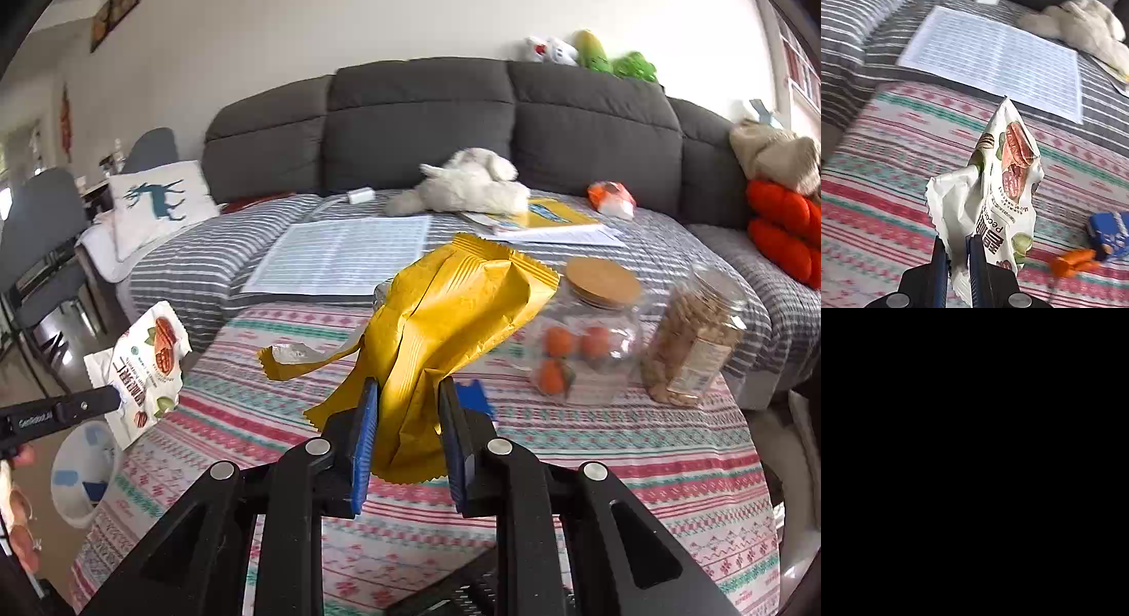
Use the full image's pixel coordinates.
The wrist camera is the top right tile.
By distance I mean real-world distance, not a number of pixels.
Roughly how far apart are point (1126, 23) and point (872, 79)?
2.688 ft

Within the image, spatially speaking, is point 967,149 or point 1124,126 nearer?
point 967,149

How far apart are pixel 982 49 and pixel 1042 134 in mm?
176

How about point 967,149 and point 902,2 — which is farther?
point 902,2

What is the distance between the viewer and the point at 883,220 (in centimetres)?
26.8

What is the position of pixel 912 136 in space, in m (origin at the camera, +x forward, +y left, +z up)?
(0.357, 0.079, 0.023)

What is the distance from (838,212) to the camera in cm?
25.8

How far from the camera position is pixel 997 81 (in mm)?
432

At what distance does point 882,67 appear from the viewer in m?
0.43

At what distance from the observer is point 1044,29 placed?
1.950 feet

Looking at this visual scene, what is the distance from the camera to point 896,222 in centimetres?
27.1

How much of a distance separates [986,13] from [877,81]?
360 millimetres

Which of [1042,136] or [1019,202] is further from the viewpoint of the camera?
[1042,136]

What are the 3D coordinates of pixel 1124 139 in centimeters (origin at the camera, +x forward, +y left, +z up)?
(46.9, -26.7, 2.9)

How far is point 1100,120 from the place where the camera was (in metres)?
0.46

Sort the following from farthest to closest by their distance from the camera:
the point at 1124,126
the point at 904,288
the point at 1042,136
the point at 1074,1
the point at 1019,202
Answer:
the point at 1074,1 > the point at 1124,126 > the point at 1042,136 > the point at 1019,202 > the point at 904,288

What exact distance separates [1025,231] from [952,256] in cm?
5.3

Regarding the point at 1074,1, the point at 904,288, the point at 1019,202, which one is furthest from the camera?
the point at 1074,1

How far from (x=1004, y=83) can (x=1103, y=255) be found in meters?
0.28

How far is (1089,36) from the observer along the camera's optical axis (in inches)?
22.23

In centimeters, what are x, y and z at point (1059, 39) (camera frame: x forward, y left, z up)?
(60.9, -19.5, 26.3)

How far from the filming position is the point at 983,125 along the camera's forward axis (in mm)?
402

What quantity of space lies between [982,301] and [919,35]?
17.95 inches
